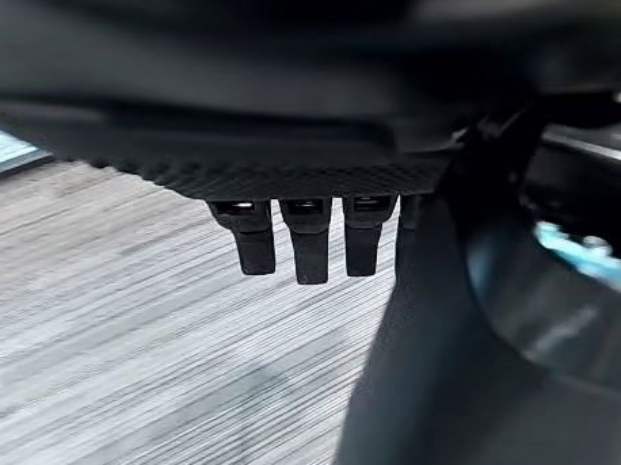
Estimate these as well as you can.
Let me know the depth of the spot at pixel column 201, row 320. Measure in inches. Round it. Spell it out. Twenty-four inches
Depth to the spot at pixel column 172, row 460, please. Measure in inches. Round it. Spell it out. Twenty-three inches
What is the direct line distance between the spot at pixel column 267, row 316 and the spot at pixel column 233, row 180? Measure in inches. Round it. Spell it out. Twenty-two inches
How much distance separates the camera from the spot at pixel column 582, row 50? Measure in inches. Round it. Spell it out. Two inches
